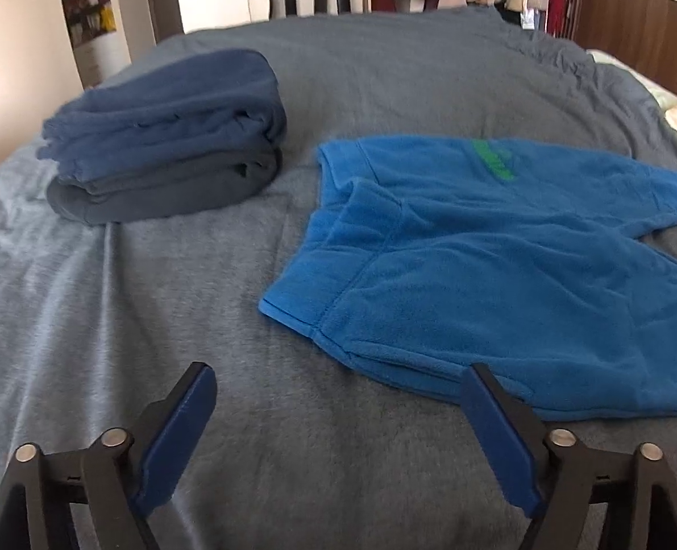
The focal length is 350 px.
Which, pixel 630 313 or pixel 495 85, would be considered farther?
pixel 495 85

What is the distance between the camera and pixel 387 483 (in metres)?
0.134

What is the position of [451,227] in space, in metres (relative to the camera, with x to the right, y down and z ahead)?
(0.079, -0.033, 0.236)

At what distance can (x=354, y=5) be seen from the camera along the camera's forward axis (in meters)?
1.371

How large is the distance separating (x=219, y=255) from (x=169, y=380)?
10.3 cm

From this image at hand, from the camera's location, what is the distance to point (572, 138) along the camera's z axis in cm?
39.6

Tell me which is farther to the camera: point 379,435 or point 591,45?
point 591,45

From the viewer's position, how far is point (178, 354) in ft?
0.626

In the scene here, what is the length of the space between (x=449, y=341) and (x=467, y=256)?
60mm

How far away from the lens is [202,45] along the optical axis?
2.830 ft

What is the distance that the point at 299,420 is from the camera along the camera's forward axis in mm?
161

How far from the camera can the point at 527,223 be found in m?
0.229

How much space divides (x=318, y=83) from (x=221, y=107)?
310 mm

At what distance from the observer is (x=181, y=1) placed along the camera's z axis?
1.335 meters

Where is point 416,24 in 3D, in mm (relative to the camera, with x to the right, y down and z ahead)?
(266, -850, 947)

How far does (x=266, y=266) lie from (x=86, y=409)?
153mm

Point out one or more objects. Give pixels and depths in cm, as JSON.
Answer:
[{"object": "pants", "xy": [501, 272], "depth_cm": 19.4}]

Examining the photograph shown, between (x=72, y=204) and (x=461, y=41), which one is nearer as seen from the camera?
(x=72, y=204)
